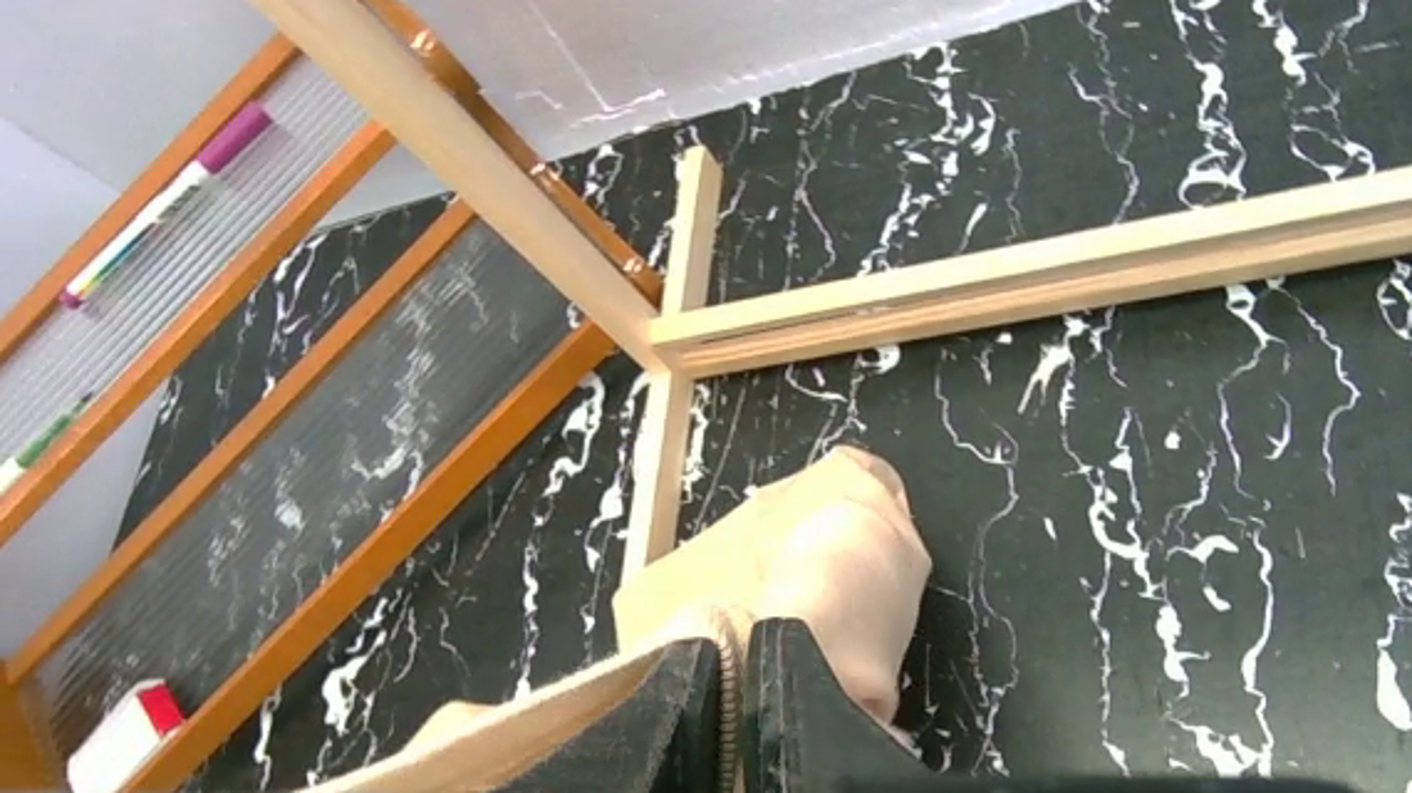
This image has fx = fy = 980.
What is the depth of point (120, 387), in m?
0.435
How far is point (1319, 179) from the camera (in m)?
0.407
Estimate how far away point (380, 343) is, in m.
0.626
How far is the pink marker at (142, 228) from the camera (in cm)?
49.9
